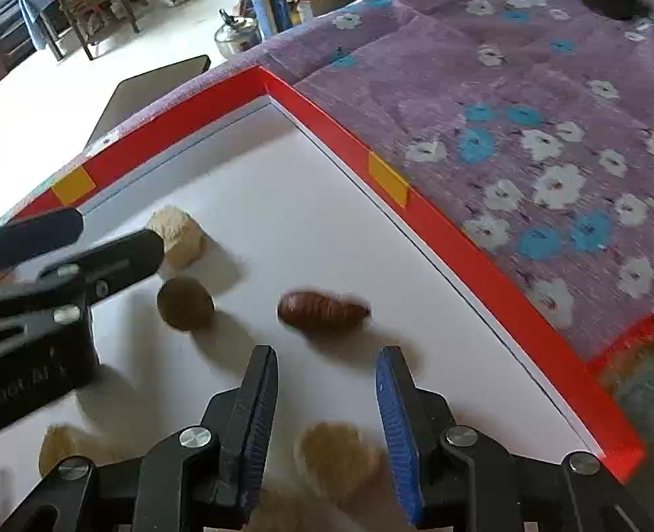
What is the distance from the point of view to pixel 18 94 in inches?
91.41

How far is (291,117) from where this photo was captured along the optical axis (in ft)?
0.72

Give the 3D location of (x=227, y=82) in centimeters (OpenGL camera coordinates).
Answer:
(-5.8, 10.8, -21.9)

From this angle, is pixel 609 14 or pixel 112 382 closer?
pixel 112 382

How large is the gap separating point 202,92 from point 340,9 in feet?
0.47

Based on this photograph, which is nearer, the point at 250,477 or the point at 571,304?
the point at 250,477

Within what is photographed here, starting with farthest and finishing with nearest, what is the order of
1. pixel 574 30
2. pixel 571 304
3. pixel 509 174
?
pixel 574 30 → pixel 509 174 → pixel 571 304

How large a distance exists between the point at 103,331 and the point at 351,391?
0.378 feet

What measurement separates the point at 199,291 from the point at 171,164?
11.0 centimetres

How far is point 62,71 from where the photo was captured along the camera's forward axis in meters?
2.27

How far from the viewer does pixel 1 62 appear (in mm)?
2672

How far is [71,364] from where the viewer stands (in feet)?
0.26

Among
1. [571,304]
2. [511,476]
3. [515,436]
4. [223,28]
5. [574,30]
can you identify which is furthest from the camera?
[223,28]

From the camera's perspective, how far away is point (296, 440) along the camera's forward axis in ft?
0.38

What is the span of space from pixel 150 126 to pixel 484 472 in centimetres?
23.1

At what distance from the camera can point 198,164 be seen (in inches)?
8.51

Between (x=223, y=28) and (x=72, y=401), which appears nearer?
(x=72, y=401)

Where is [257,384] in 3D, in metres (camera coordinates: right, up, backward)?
(-0.017, -0.028, -0.094)

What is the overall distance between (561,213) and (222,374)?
0.519ft

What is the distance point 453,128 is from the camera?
20.0 centimetres

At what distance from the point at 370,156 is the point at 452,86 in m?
0.10

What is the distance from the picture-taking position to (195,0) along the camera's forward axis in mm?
2367

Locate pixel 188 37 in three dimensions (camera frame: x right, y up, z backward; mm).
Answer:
(-786, 1297, -1982)
